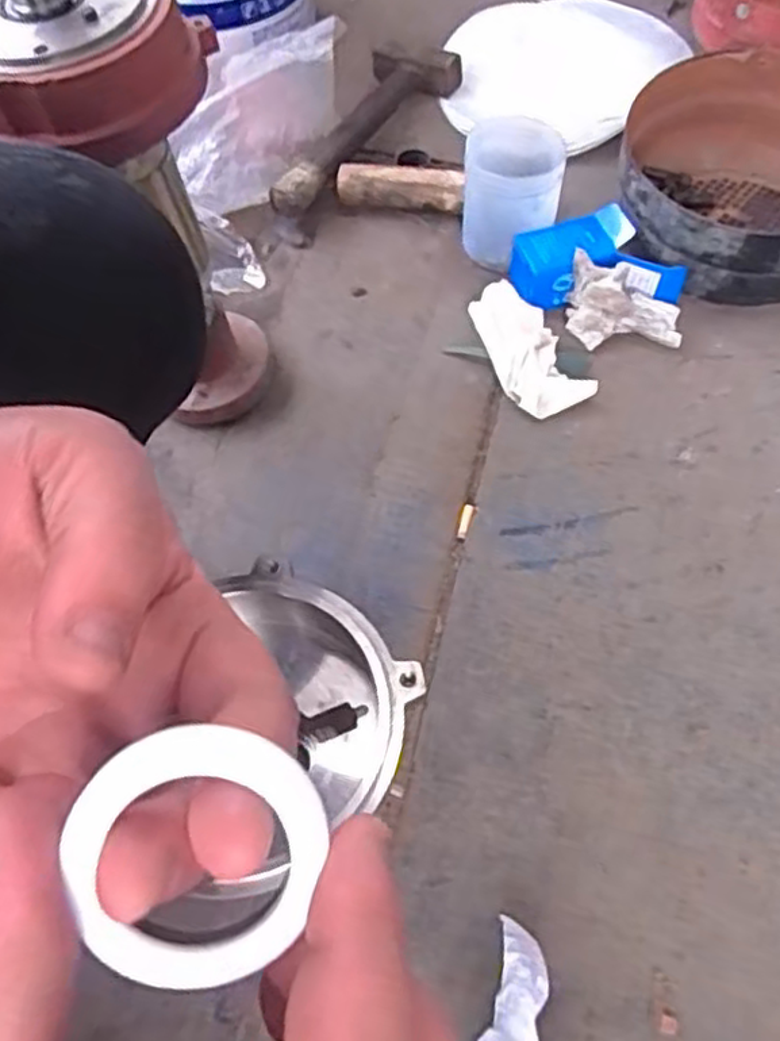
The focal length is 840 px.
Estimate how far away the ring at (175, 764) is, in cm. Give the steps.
Edges: (58, 853), (329, 853)
Actual size across the line of sight ~ 5.0 cm
Apparent size = 329 - 58 = 271 px
Distance from the camera = focal length * actual size / apparent size = 840 * 5.0 / 271 = 15.5 cm
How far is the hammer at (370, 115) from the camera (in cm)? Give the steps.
Edges: (270, 202), (455, 53)
Actual size across the line of sight ~ 26.3 cm
Apparent size = sqrt((455 - 270)**2 + (202 - 53)**2) = 238 px
Distance from the camera = focal length * actual size / apparent size = 840 * 26.3 / 238 = 92.8 cm
